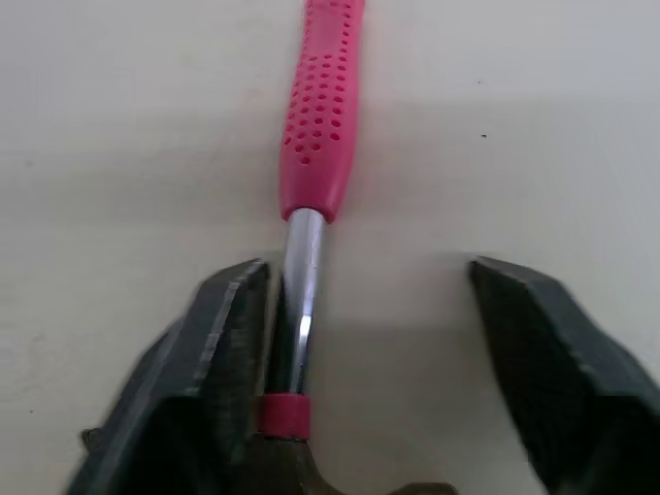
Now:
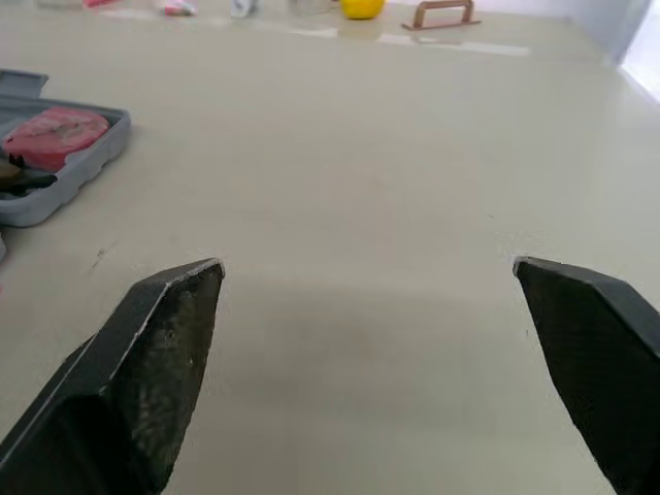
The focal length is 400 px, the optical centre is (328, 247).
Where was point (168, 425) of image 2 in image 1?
on the gripper
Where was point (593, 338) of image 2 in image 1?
on the gripper
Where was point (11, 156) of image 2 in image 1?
out of view
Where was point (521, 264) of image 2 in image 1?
on the gripper
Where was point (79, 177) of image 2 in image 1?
out of view
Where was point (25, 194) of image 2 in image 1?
out of view
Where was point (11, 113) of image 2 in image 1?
out of view
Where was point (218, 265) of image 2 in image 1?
on the gripper
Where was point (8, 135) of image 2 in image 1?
out of view
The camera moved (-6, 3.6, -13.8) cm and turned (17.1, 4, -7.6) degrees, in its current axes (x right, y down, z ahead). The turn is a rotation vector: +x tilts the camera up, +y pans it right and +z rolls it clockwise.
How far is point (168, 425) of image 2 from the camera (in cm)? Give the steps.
In image 1: it moves with the camera, so can't triangulate
Depth by eye ≈ 6.7 cm
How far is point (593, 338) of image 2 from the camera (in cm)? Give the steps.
In image 1: it moves with the camera, so can't triangulate
Depth by eye ≈ 7.0 cm
